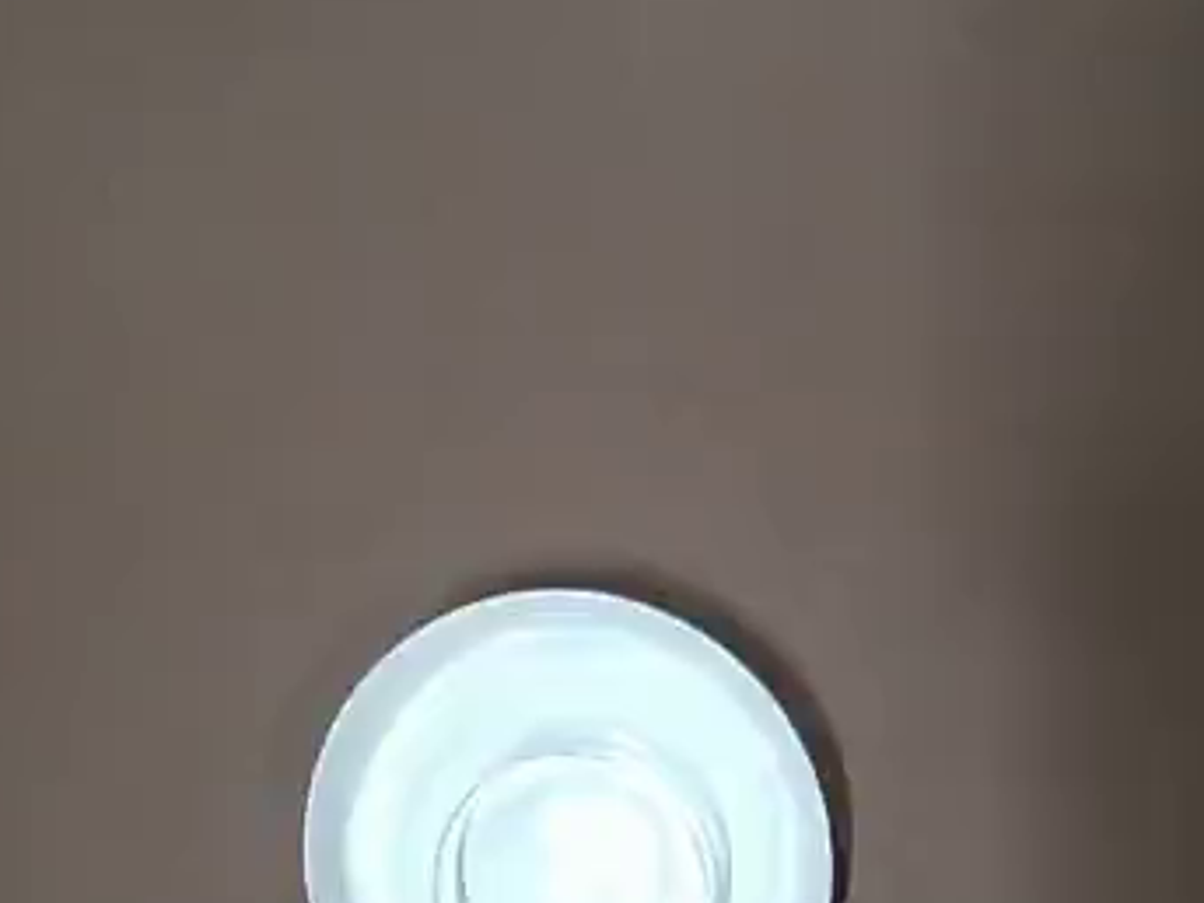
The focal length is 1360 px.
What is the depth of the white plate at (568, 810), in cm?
47.9
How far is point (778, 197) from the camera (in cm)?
45.5
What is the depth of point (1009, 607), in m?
0.45
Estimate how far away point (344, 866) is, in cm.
48.1
